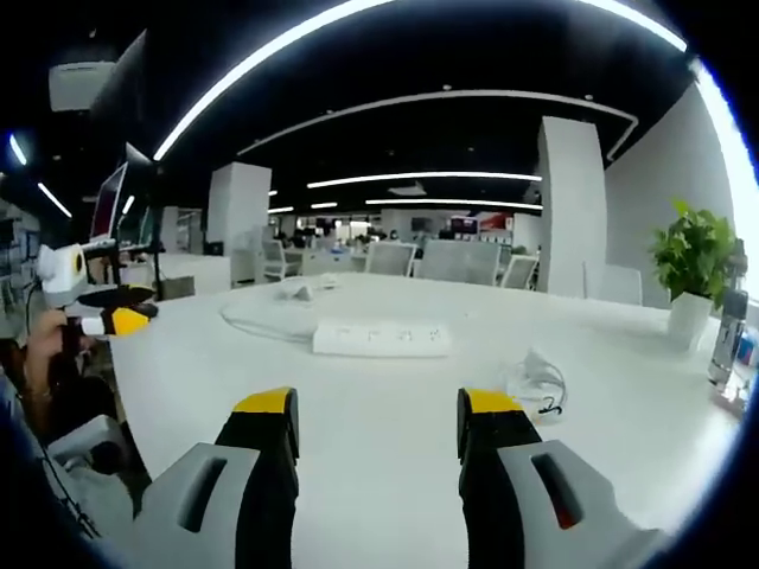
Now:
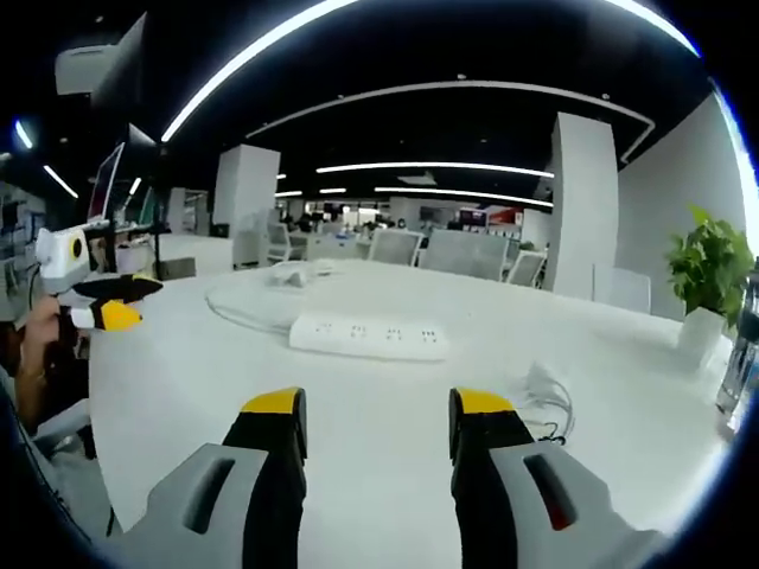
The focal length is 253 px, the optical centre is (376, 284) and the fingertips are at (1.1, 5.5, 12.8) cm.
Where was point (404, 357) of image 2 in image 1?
[415, 355]
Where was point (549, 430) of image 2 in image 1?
[547, 404]
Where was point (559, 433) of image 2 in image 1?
[555, 404]
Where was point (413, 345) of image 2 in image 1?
[422, 344]
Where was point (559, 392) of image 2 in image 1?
[553, 373]
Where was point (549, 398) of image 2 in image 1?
[545, 378]
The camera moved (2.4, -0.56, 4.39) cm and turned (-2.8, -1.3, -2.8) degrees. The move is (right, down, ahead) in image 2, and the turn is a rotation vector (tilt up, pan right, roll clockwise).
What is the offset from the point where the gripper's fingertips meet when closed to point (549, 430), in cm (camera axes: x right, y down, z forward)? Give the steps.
Same point in image 1: (547, 404)
Lens distortion: too large to triangulate
Depth by eye ≈ 16.3 cm
Right of the camera ≈ 16.0 cm
Down from the camera ≈ 13.6 cm
From the fingertips = (right, down, depth) - fingertips = (16.0, 13.6, 16.3) - (1.1, 5.5, 12.8) = (14.9, 8.1, 3.5) cm
Would the fingertips close on that exact spot? no
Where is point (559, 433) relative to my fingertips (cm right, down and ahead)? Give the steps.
Same point in image 1: (555, 404)
Lens distortion: too large to triangulate
Depth by eye ≈ 15.0 cm
Right of the camera ≈ 16.1 cm
Down from the camera ≈ 13.2 cm
From the fingertips = (right, down, depth) - fingertips = (16.1, 13.2, 15.0) - (1.1, 5.5, 12.8) = (15.0, 7.7, 2.2) cm
Would the fingertips close on that exact spot? no
